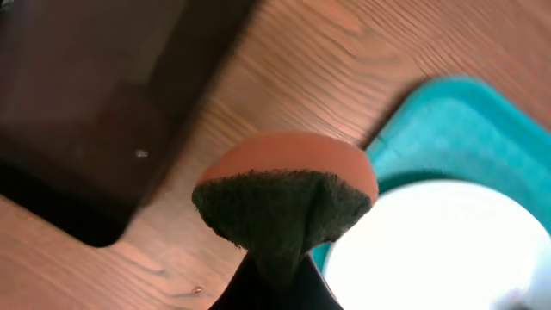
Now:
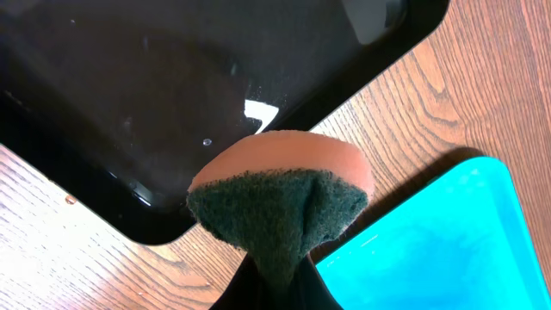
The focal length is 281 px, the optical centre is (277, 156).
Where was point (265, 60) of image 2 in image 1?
[169, 65]
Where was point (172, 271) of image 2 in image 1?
[160, 280]
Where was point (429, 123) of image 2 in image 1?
[365, 68]
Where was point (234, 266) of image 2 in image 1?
[215, 267]
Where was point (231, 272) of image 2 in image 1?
[214, 274]
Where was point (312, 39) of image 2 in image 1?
[202, 32]
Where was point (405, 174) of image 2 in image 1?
[362, 129]
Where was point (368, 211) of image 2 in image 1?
hidden
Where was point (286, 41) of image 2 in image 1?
[180, 43]
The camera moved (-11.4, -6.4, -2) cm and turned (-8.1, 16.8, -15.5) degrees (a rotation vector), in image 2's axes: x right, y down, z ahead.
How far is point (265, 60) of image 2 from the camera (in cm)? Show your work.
Same point in image 1: (169, 65)
Lens distortion: small
Corrected for the turn = (169, 65) rotated by (8.1, -16.8, 15.5) degrees = (91, -47)
Parallax in x = 91 - 265 = -174 px
Pixels from centre = 91 - 277 = -186 px
Depth = (focal length * move right - pixels from centre * move ahead) / parallax = (281 * (-11.4) - (-186) * (-2)) / (-174) = (-3203.4 - 372) / (-174) = -3575.4 / (-174) = 20.5 cm
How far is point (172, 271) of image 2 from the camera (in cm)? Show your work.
Same point in image 1: (160, 280)
Lens distortion: small
Corrected for the turn = (160, 280) rotated by (8.1, -16.8, 15.5) degrees = (25, 203)
Parallax in x = 25 - 172 = -147 px
Pixels from centre = 25 - 277 = -252 px
Depth = (focal length * move right - pixels from centre * move ahead) / parallax = (281 * (-11.4) - (-252) * (-2)) / (-147) = (-3203.4 - 504) / (-147) = -3707.4 / (-147) = 25.2 cm
